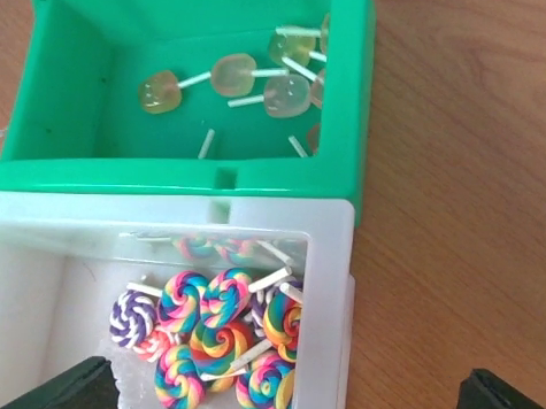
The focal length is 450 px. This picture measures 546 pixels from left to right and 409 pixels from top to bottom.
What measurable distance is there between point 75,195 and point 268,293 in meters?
0.077

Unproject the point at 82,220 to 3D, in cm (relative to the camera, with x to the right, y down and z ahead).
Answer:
(-5.7, 0.5, 13.6)

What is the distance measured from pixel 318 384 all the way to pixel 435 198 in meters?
0.107

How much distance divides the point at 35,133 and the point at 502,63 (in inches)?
8.22

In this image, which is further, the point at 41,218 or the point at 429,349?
the point at 429,349

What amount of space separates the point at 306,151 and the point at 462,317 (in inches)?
3.73

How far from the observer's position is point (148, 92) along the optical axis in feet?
0.765

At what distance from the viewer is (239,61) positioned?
223mm

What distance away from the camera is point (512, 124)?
18.2 cm

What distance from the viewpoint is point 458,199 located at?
18.0cm

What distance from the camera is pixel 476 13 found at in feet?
0.659

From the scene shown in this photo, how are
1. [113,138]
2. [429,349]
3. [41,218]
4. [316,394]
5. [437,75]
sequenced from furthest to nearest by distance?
[113,138], [437,75], [429,349], [41,218], [316,394]

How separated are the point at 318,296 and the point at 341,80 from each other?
5.9 centimetres

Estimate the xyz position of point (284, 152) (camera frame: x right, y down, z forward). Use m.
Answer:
(0.005, -0.023, 0.206)

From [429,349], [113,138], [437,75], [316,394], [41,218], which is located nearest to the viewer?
[316,394]

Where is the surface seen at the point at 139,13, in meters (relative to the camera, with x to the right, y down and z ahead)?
(-0.066, -0.095, 0.231)

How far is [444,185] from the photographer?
18.3 cm

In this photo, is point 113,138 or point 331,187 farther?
point 113,138

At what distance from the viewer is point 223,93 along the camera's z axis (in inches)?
8.81

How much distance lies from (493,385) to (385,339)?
0.309 feet

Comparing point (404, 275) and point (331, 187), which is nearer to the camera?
point (331, 187)

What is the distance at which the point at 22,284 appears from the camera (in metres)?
0.204

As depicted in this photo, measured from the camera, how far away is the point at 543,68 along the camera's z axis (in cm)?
18.5
